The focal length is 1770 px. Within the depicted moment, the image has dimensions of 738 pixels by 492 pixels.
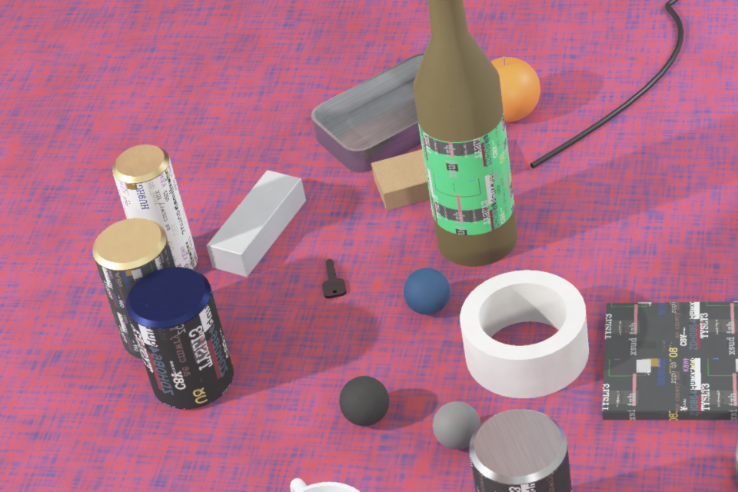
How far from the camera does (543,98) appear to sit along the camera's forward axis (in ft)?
5.939

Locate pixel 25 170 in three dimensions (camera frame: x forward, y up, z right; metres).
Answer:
(1.843, 0.079, -0.357)

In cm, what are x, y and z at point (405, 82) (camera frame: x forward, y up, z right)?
(185.7, 17.1, 3.8)

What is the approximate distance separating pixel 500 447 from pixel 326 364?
0.282 meters

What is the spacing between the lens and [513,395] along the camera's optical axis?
1.515m

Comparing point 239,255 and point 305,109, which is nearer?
point 239,255

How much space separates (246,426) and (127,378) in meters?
0.133

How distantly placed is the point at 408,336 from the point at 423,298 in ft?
0.125

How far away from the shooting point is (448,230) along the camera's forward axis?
5.324 feet

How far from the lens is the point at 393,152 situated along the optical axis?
1768 millimetres

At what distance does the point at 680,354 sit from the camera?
4.963 ft

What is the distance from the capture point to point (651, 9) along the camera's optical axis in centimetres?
189.6

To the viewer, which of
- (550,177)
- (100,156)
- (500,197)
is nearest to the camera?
(500,197)

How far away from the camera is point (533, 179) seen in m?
1.721

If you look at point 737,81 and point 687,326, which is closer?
point 687,326

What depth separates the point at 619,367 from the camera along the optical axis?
1.511 meters

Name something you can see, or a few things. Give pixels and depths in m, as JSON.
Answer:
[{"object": "can", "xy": [154, 197], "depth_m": 1.609}]

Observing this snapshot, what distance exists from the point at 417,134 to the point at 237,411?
0.378 metres
